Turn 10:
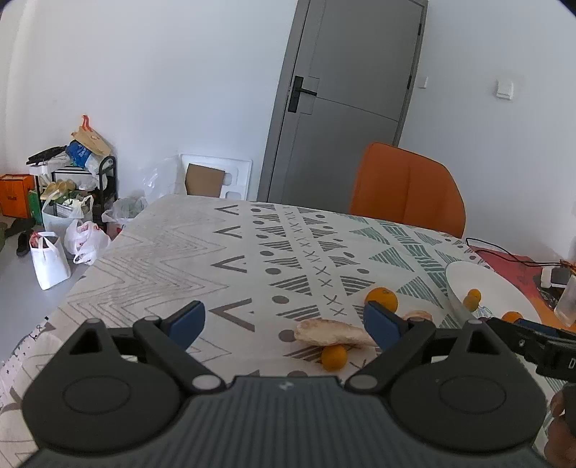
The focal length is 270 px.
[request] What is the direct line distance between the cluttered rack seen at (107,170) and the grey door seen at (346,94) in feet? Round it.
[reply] 5 feet
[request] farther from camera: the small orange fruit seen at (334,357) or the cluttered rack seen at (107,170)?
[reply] The cluttered rack
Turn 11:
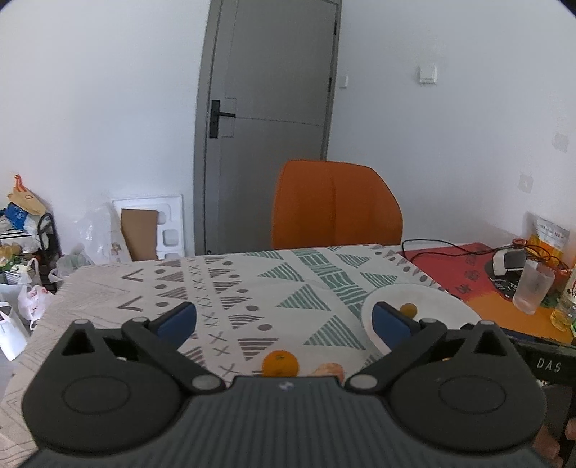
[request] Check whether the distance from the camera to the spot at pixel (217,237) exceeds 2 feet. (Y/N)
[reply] Y
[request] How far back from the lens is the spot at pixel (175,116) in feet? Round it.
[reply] 4 feet
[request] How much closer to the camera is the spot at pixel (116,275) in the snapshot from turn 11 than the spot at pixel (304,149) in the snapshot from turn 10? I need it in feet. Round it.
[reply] 4 feet
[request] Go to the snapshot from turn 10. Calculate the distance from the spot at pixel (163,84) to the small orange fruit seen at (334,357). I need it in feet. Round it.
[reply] 6 feet
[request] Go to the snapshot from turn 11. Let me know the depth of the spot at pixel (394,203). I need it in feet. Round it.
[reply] 3 feet
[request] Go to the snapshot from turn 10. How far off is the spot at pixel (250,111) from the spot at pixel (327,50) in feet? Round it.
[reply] 2 feet
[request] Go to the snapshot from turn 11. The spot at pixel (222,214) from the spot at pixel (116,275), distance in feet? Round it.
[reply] 4 feet
